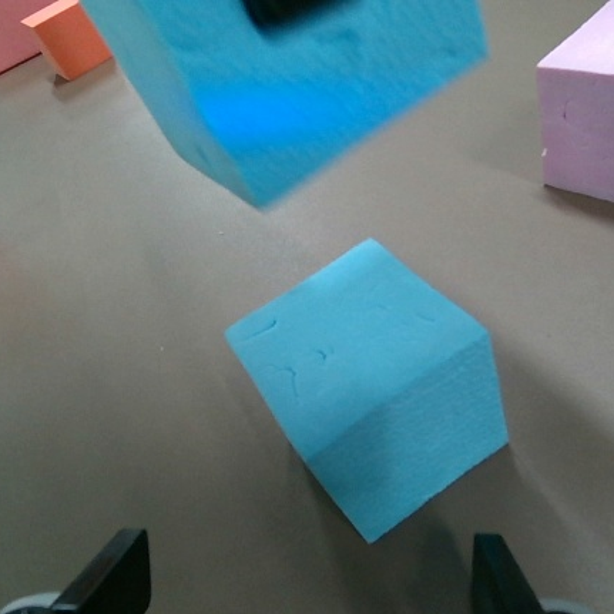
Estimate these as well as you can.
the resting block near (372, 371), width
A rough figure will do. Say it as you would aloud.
sixty millimetres
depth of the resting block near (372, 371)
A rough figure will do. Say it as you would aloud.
one hundred fifty-one millimetres
